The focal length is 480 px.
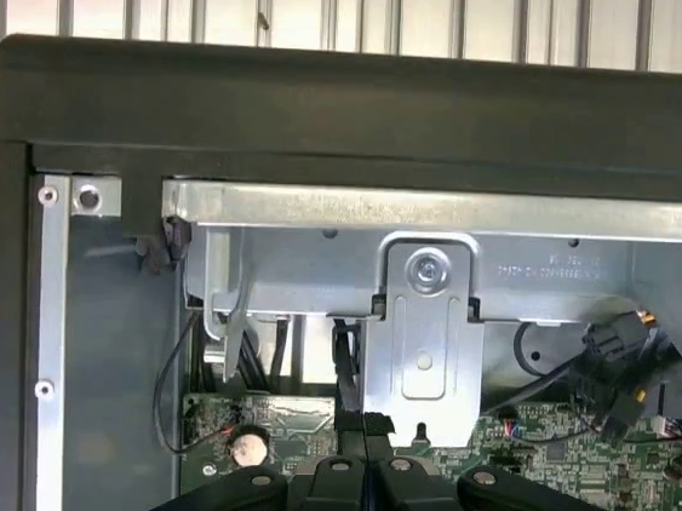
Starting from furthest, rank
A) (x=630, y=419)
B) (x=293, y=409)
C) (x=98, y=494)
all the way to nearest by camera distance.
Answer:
1. (x=293, y=409)
2. (x=630, y=419)
3. (x=98, y=494)

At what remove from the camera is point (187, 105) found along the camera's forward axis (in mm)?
119

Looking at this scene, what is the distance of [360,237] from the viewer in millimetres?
193

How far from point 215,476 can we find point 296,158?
23.0 cm

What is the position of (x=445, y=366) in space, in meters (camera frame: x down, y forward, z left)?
(0.045, 0.197, -0.043)

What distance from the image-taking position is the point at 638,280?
19.1 centimetres

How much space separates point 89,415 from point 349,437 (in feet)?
0.27

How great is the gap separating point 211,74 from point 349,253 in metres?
0.09

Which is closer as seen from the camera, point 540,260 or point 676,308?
point 676,308

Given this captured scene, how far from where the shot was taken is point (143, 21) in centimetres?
27.9

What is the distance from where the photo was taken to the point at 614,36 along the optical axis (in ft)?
0.94

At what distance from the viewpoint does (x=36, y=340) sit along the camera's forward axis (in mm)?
122

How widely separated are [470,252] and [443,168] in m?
0.08

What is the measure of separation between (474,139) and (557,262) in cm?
9.8

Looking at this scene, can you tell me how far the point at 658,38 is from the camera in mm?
288

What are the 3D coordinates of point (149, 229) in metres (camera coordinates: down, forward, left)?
(-0.007, 0.123, 0.049)

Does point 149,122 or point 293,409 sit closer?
point 149,122

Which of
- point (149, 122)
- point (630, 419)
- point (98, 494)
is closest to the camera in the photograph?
point (149, 122)

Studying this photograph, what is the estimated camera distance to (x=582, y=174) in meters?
0.13

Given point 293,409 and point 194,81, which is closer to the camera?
point 194,81

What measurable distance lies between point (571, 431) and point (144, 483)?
0.787 feet

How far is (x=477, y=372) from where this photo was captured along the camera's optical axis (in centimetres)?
19.8

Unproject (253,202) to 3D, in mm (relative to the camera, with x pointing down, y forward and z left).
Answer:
(-14, 123, 22)
